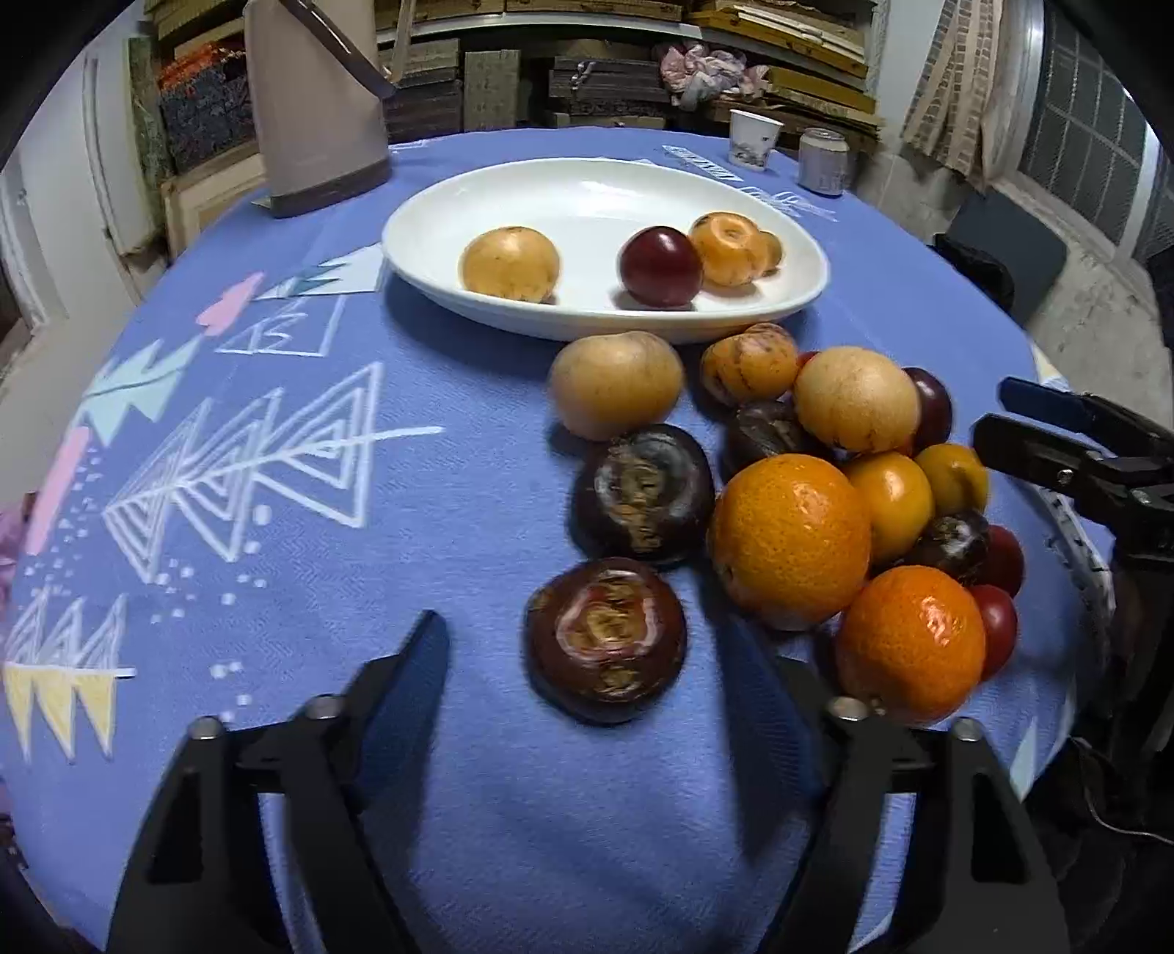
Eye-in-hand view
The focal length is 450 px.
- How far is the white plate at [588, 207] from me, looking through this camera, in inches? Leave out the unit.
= 11.3
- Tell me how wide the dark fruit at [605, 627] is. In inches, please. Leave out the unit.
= 1.6
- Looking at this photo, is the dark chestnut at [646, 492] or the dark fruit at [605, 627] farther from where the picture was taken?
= dark chestnut
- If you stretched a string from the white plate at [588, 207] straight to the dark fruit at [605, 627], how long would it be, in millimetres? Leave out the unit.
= 310
